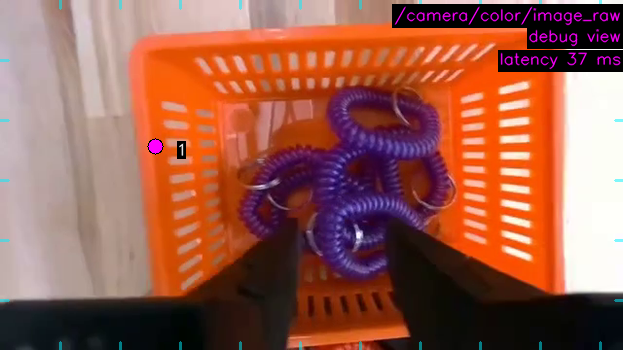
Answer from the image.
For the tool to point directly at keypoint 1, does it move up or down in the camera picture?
up
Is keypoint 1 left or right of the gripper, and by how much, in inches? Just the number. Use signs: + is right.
-2.6
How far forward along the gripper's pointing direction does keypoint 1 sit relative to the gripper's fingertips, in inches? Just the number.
0.5
